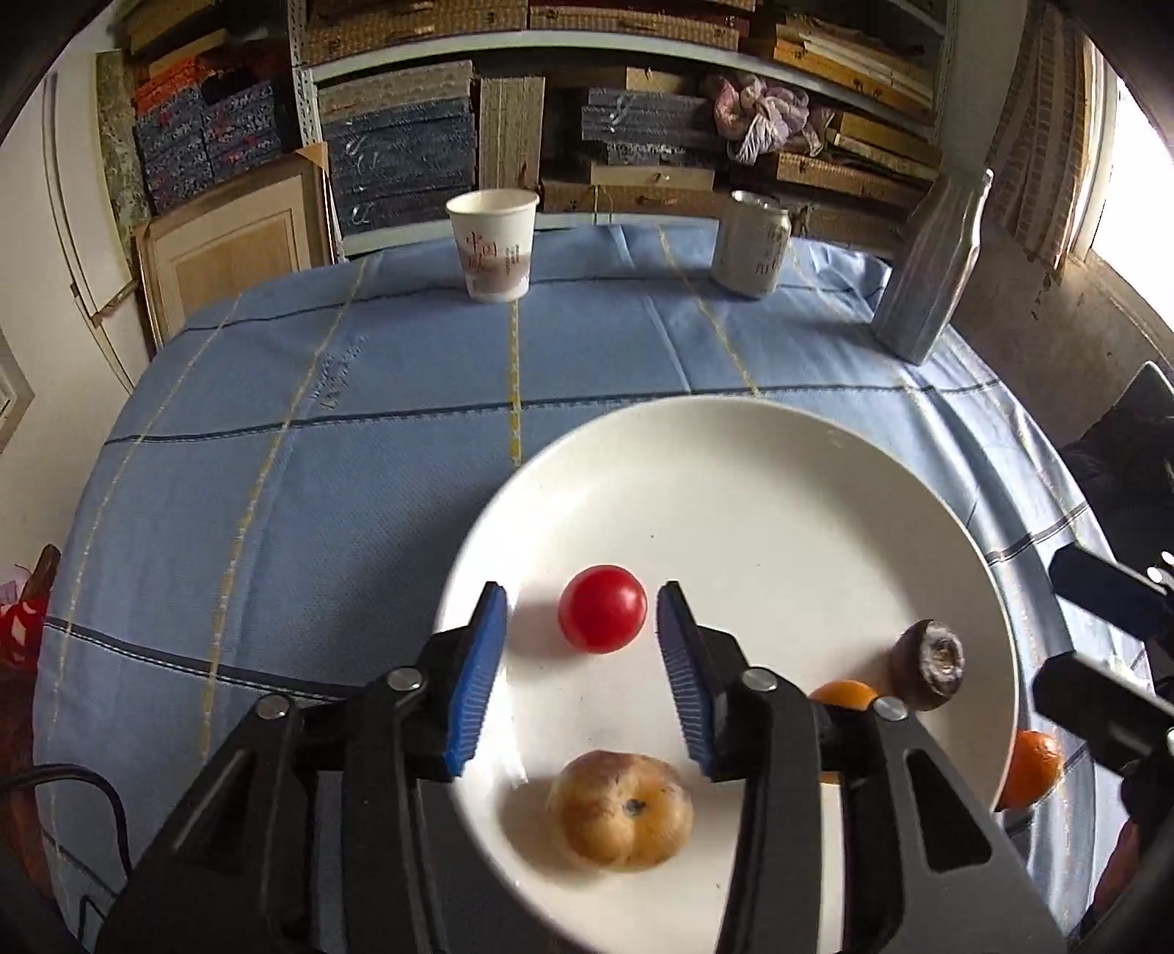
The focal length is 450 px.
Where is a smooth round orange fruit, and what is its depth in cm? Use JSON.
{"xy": [850, 693], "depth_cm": 12.6}
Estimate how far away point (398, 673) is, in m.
0.08
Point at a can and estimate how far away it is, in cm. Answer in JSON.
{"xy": [756, 227], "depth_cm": 31.7}
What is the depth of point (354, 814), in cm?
4.4
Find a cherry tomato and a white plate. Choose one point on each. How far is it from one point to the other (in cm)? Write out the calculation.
Cherry tomato: pixel (601, 604), depth ~ 14.9 cm
White plate: pixel (797, 538), depth ~ 20.3 cm
Offset across the image ~ 10.0 cm
Depth offset = 20.3 - 14.9 = 5.4 cm
Straight-line distance = sqrt(offset across the image**2 + depth offset**2) = sqrt(10.0**2 + 5.4**2) = 11.4 cm
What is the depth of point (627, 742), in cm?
14.3
